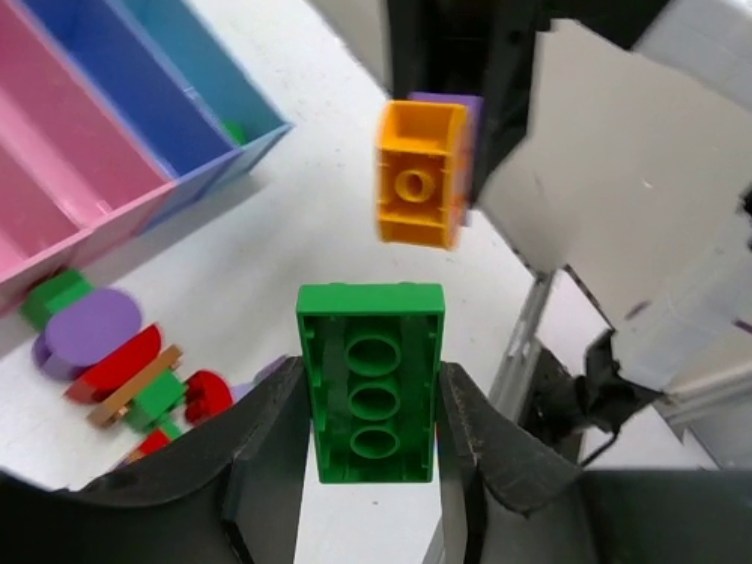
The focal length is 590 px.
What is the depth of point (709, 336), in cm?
54.0
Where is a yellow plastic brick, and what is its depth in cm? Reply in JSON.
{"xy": [424, 155], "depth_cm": 24.1}
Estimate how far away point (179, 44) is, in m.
0.515
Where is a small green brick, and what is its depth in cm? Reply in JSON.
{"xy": [66, 288], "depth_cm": 36.4}
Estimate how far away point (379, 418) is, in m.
0.146
